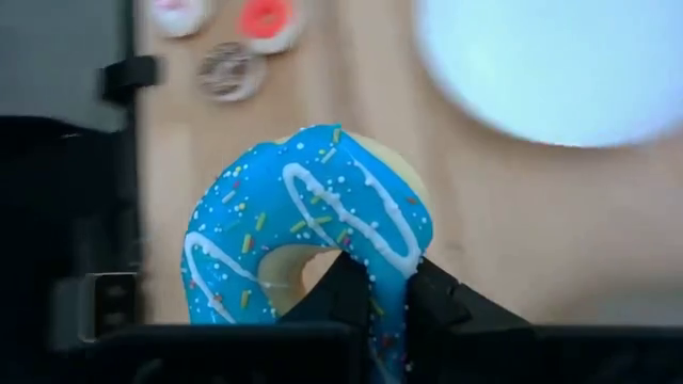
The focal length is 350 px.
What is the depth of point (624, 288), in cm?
20.4
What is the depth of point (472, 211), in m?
0.229
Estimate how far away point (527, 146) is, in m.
0.231
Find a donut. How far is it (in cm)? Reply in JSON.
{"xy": [318, 192], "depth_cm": 8.2}
